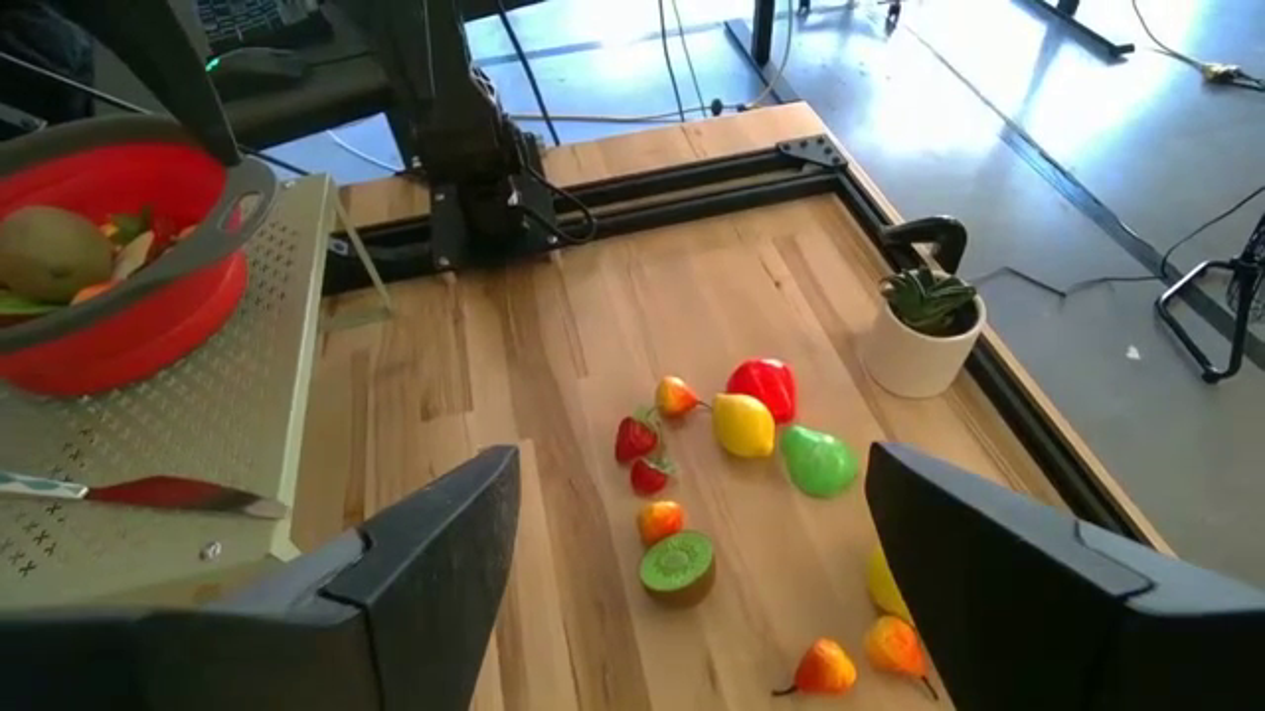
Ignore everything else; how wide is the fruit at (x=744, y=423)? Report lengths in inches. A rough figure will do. approx. 2 in
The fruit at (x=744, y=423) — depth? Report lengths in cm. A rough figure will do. approx. 47 cm
